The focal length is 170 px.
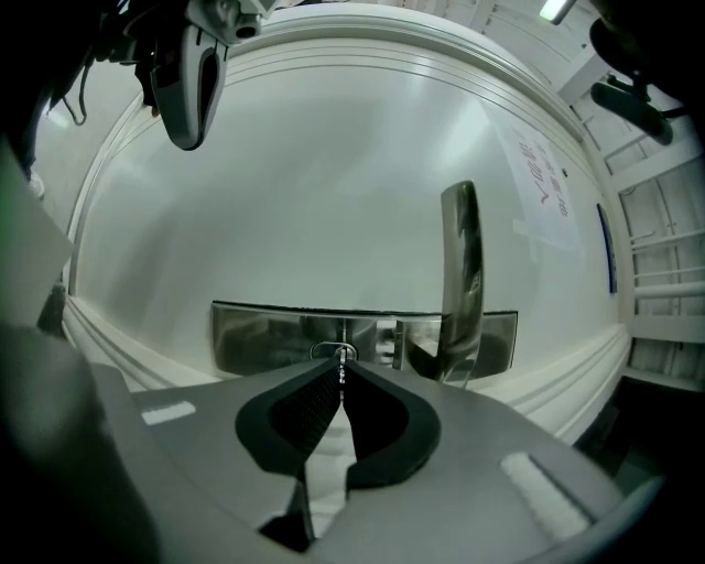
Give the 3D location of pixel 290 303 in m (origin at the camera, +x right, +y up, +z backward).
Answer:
(-0.057, -0.024, -0.148)

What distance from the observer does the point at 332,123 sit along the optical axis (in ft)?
0.537

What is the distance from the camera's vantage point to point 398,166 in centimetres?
16.1

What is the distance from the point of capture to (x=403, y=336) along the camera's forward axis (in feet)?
0.442

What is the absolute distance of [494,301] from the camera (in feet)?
0.501

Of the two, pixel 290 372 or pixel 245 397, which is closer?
pixel 245 397

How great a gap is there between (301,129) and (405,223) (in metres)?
0.176

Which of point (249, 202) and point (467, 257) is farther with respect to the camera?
point (249, 202)

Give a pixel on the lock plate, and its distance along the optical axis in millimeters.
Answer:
(266, 336), 136 millimeters

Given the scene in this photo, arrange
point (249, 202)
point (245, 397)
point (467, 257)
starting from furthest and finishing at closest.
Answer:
point (249, 202), point (467, 257), point (245, 397)

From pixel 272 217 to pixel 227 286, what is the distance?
0.279 ft

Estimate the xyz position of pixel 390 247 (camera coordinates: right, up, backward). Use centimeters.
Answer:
(3.7, 2.9, -15.5)

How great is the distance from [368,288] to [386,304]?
2.2cm

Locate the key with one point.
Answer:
(343, 356)

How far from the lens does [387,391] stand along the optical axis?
0.070 m

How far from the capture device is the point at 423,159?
0.162 metres

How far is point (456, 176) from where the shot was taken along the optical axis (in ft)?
0.531

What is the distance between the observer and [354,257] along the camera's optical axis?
0.502ft

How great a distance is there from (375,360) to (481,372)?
0.128 meters
